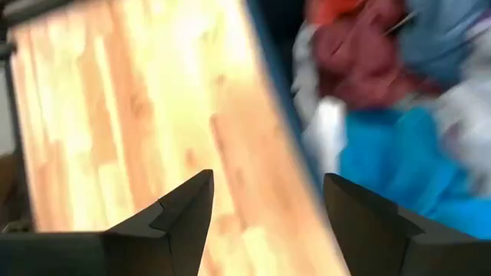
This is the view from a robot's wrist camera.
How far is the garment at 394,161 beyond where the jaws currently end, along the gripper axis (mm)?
Approximately 87 mm.
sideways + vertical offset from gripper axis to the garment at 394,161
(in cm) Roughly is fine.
Right by 11 cm, down by 3 cm.
